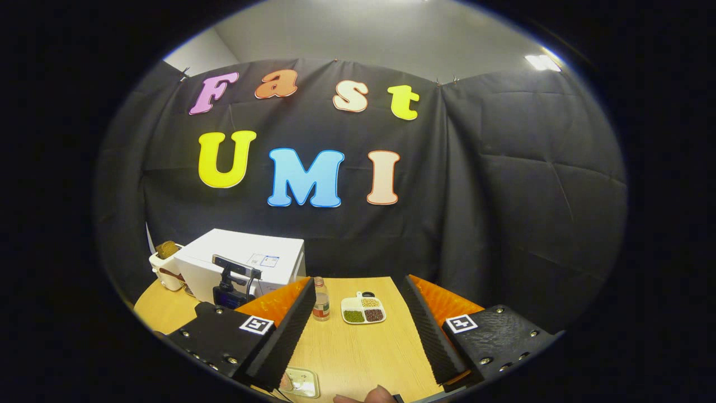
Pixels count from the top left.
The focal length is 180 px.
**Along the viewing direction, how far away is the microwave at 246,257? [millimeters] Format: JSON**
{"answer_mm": 428}

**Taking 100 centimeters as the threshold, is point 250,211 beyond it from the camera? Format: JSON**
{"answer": false}

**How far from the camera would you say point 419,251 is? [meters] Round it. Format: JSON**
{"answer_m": 0.91}

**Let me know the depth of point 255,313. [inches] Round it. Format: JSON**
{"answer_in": 3}

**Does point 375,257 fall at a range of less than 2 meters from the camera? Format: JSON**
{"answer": true}

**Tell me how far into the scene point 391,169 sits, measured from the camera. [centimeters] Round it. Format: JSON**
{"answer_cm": 82}

